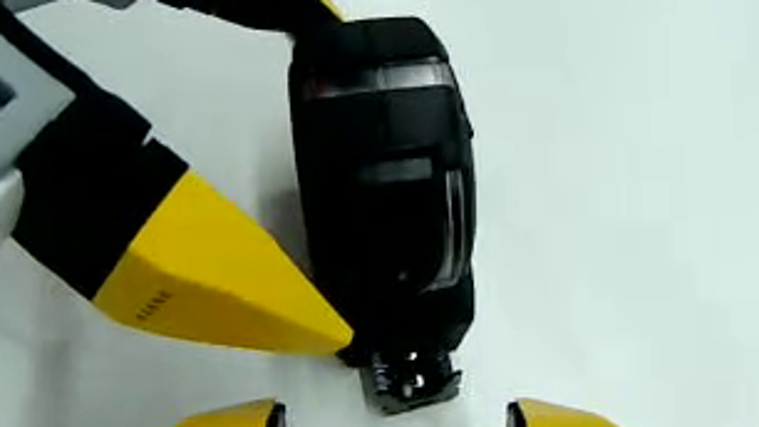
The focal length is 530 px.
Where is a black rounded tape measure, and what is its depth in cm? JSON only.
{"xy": [383, 179], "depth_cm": 12.3}
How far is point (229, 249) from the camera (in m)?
0.084
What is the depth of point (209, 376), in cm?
15.6
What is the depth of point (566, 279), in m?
0.184
